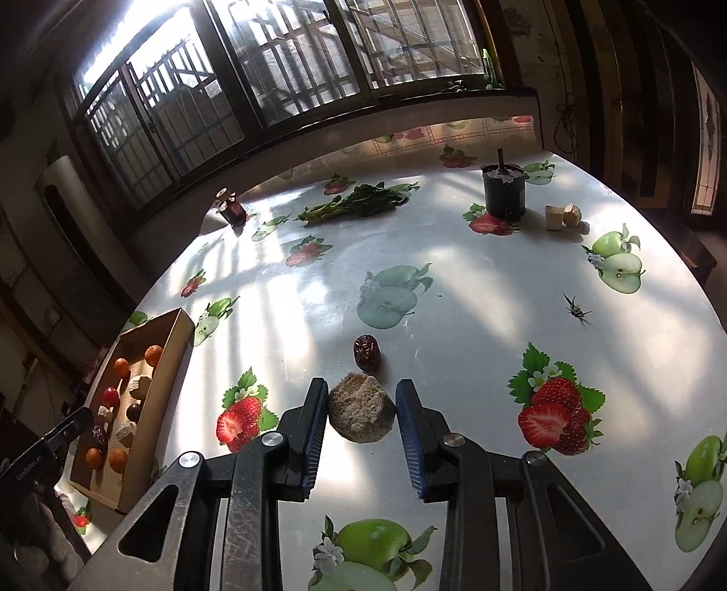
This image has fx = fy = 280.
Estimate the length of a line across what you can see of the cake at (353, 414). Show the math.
Real size ≈ 2.6 cm
Endpoints: (334, 429), (385, 391)
Size in the image = √((385 - 334)² + (429 - 391)²) = 64 px
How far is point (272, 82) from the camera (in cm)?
98.1
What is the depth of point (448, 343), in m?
0.222
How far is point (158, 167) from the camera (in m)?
1.368
